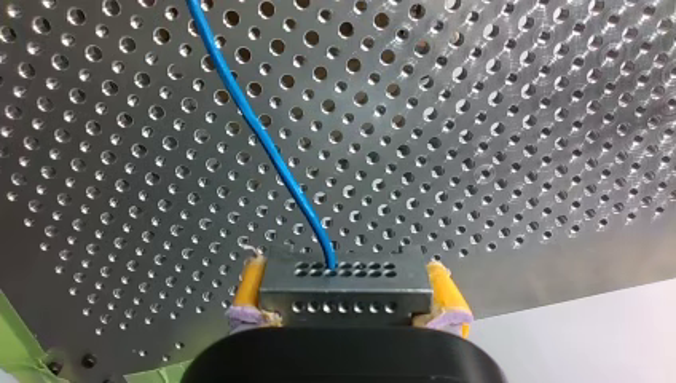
Given the grey connector at x=343, y=280 and point x=643, y=26, the farther one from the lens is point x=643, y=26.
Going straight from the grey connector at x=343, y=280 to point x=185, y=193 covers 22 cm.
Between point x=75, y=307 and point x=145, y=158, the greater distance from the camera belongs to point x=75, y=307.
Point x=145, y=158 and point x=75, y=307 sit about 14 cm from each other.
The distance of point x=3, y=206 from point x=620, y=214 is about 42 cm.
